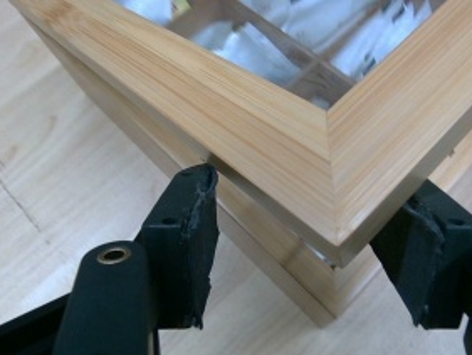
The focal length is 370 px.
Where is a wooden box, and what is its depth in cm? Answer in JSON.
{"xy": [323, 167], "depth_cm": 8.9}
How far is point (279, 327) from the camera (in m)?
0.20
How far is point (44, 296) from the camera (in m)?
0.21
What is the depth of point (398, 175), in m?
0.08
